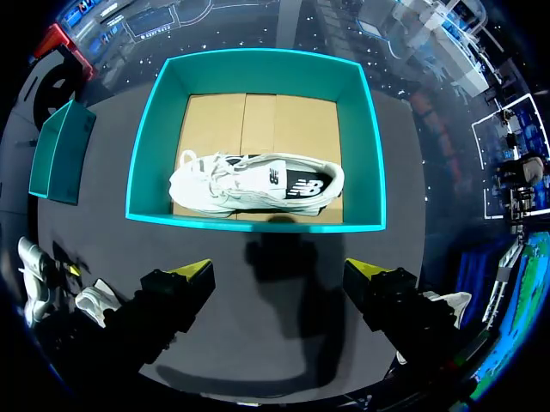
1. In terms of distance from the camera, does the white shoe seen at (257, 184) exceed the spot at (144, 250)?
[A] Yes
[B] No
[B]
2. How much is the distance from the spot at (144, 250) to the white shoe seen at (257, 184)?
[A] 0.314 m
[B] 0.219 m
[A]
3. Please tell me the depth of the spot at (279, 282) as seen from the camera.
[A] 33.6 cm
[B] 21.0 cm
[A]
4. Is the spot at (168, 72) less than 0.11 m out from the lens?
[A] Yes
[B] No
[B]
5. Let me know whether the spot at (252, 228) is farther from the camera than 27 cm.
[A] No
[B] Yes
[A]
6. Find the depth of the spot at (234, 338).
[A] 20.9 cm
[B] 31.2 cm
[B]
